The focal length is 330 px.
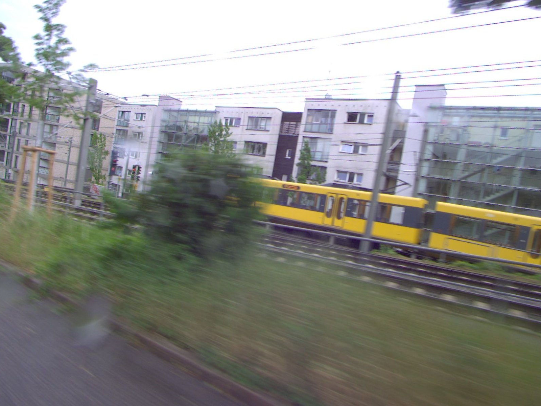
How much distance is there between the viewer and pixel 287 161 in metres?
36.5

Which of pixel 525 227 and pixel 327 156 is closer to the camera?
pixel 525 227

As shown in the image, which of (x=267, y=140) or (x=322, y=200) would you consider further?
(x=267, y=140)

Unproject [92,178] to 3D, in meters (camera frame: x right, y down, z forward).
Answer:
(-30.65, -4.04, 59.59)

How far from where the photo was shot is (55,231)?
611 cm

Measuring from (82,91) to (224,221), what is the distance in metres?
6.24

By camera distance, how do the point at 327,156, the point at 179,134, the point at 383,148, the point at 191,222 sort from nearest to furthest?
the point at 191,222, the point at 383,148, the point at 327,156, the point at 179,134

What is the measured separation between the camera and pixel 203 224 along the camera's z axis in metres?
4.09

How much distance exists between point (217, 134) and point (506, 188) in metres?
30.4

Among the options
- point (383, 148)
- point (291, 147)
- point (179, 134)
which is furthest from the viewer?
point (179, 134)

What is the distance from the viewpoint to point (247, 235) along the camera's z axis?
4.31 meters

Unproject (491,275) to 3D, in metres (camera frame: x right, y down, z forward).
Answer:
(7.56, 2.39, 10.94)

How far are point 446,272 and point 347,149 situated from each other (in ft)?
73.5

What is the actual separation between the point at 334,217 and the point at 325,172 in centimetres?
1054

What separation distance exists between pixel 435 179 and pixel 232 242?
85.9ft

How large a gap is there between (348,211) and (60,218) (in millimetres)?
17108

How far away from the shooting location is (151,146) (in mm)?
49094

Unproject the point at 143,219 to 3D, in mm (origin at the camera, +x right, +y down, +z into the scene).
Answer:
(-1650, 213, 4441)

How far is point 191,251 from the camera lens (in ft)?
14.4

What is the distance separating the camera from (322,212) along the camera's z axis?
72.9 feet

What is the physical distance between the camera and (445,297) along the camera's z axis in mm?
7321

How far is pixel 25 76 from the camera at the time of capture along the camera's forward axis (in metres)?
7.54

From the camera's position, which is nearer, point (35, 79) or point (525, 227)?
point (35, 79)
